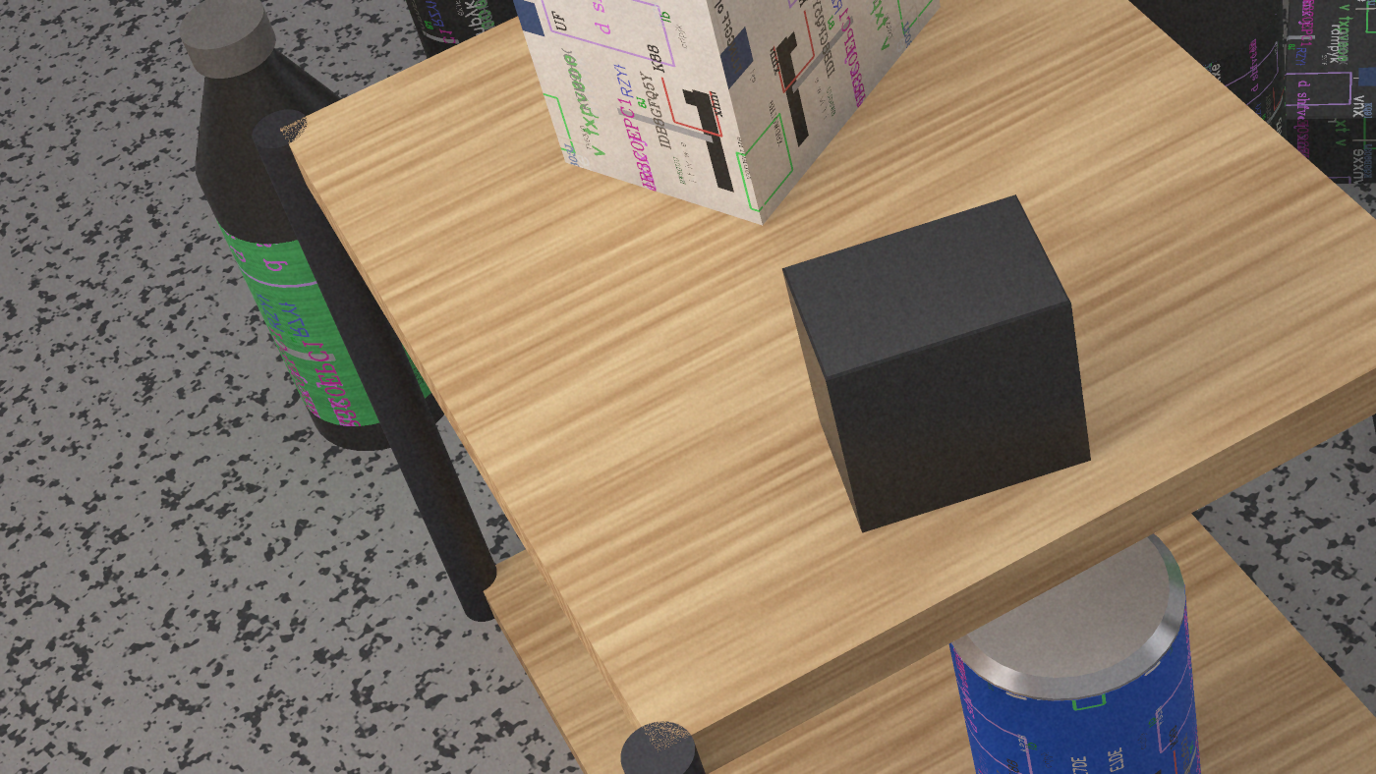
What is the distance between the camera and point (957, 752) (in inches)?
30.59

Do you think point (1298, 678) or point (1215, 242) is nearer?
point (1215, 242)

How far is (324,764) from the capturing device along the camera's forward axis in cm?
84.6

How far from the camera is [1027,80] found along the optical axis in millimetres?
660

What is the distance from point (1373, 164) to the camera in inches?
36.31

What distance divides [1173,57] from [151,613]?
1.490 feet

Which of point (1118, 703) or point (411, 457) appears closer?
point (1118, 703)

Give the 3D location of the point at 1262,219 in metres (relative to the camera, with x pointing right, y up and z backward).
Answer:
(0.144, 0.042, -0.607)

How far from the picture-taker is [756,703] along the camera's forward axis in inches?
21.29

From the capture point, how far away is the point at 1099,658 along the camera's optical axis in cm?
64.3

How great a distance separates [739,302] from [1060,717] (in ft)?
0.467

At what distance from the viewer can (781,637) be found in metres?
0.550

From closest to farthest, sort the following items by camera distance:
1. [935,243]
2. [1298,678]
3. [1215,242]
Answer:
[935,243], [1215,242], [1298,678]

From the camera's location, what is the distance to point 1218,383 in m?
0.574

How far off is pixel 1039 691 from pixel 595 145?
0.622 ft

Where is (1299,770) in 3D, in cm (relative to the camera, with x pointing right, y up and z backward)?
(18.9, -11.9, -74.8)

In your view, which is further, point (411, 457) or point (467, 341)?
point (411, 457)

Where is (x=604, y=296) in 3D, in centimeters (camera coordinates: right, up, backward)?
(-2.2, 2.4, -63.7)

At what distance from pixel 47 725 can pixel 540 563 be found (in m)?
0.366

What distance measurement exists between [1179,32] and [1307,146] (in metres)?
0.181

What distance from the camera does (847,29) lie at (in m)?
0.647

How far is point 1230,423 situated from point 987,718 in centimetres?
13.9

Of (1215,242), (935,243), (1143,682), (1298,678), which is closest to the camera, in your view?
(935,243)
